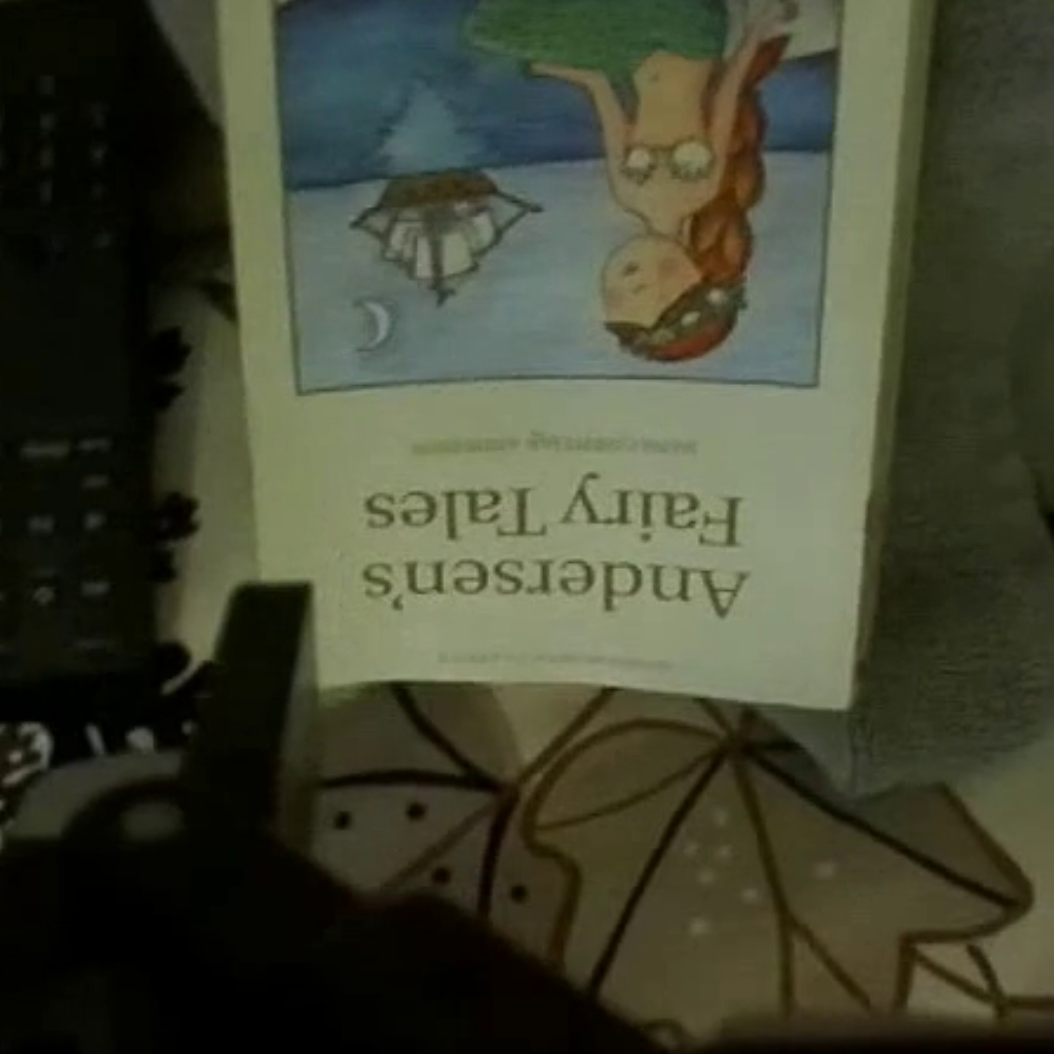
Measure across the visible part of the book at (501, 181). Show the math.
Physical size: about 12.3 cm
Edge pixels: (227, 169), (910, 201)
Size in the image = sqrt((910 - 227)^2 + (201 - 169)^2) = 684 px
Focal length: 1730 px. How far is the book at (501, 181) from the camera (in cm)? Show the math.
Depth = focal length * physical size / size in the image = 1730 * 12.3 / 684 = 31.1 cm
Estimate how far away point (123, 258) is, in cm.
42.1
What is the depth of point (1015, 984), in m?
0.378
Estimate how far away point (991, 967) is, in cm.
37.7
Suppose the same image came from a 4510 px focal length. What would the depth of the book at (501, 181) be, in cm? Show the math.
Depth = focal length * physical size / size in the image = 4510 * 12.3 / 684 = 81.1 cm
